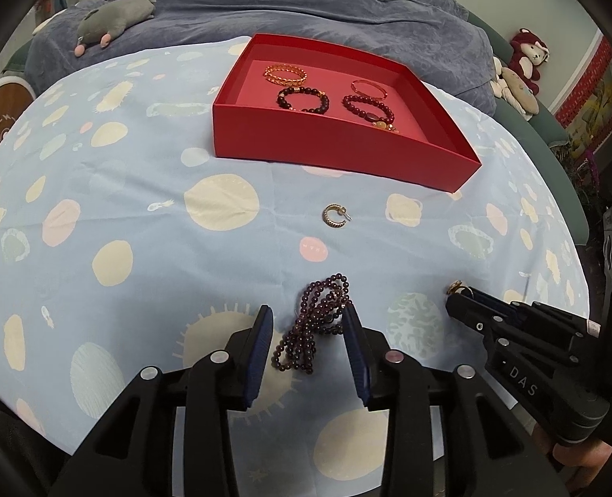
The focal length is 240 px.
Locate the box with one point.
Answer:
(326, 145)

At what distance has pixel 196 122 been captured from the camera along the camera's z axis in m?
0.193

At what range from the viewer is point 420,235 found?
185mm

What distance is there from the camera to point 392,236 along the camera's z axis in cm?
17.8

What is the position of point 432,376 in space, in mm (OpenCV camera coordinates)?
(44, 45, 69)

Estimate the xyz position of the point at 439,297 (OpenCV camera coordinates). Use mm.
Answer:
(101, 37, 163)

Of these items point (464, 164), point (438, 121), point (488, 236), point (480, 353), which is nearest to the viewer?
point (480, 353)

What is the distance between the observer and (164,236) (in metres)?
0.140

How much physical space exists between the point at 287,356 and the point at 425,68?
1.108m

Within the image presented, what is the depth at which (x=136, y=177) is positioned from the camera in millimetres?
153

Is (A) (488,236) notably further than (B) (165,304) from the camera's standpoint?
Yes

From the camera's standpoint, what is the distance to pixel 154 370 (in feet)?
0.213

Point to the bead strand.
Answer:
(314,327)

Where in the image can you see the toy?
(111, 21)

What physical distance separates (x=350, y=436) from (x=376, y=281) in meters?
0.102

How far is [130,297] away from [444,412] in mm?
166

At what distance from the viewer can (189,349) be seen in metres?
0.115

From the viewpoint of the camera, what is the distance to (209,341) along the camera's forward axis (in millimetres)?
119

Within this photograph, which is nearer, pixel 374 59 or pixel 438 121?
pixel 438 121

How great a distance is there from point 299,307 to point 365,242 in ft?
0.220
